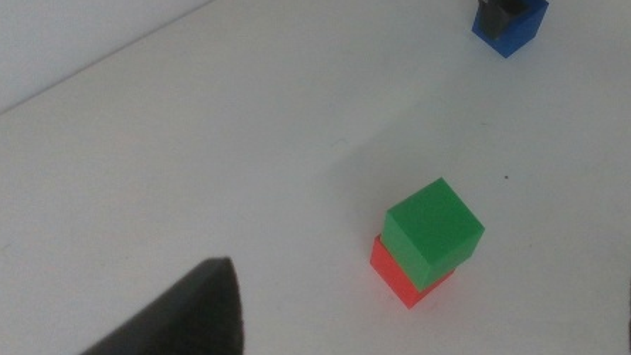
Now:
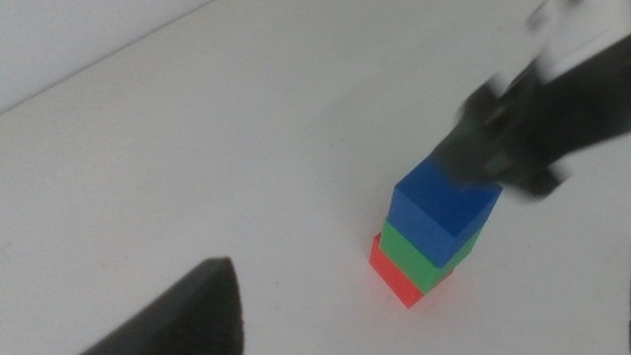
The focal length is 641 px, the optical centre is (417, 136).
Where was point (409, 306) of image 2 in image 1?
[409, 306]
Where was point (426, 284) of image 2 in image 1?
[426, 285]
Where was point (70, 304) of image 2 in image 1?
[71, 305]
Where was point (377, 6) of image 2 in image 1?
[378, 6]
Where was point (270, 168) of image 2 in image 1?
[270, 168]
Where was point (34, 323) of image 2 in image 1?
[36, 323]
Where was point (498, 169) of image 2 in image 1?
moved
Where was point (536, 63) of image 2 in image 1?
moved
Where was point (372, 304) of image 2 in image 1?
[372, 305]
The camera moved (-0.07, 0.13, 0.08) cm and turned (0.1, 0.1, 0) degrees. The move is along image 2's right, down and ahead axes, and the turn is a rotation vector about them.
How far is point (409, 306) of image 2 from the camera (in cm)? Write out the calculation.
In image 1: (409, 306)
Lens distortion: small
With the camera's turn undone = (409, 306) rotated by (-0.1, -0.1, 0) degrees = (408, 307)
Parallax in x = 408 − 409 = -1 px, too small to triangulate
Depth by eye ≈ 51.1 cm
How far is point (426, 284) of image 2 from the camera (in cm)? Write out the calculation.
In image 1: (426, 285)
Lens distortion: small
With the camera's turn undone = (426, 285) rotated by (-0.1, -0.1, 0) degrees = (425, 286)
Parallax in y = 286 − 284 = 2 px, too small to triangulate
Depth by eye ≈ 45.6 cm
